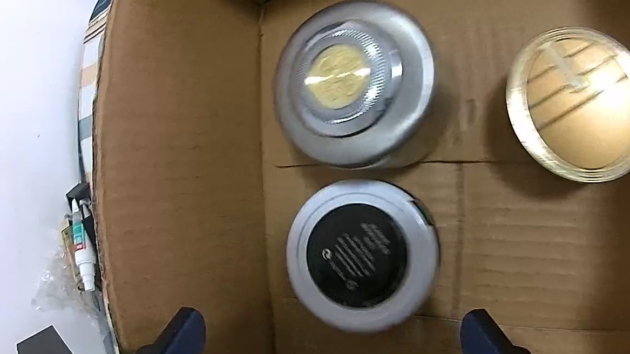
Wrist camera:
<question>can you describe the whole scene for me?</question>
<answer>the camera looks down at three round items, one silver with a yellowish center, one pale with a black printed circle, and one gold-rimmed. off to the left, outside the brown wall, there's a small white bottle or tube and some clear plastic near a pale surface. two dark gripper tips poke in at the bottom edge.</answer>
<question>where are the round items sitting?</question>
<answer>inside an open box</answer>
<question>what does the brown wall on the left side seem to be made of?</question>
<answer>corrugated cardboard</answer>
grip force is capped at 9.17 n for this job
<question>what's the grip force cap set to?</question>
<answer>9.17 n</answer>
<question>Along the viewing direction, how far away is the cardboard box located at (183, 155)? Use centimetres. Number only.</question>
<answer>16.4</answer>
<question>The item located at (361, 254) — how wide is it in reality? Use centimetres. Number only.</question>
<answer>5.2</answer>
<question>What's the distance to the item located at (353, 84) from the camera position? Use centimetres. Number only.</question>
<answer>11.7</answer>
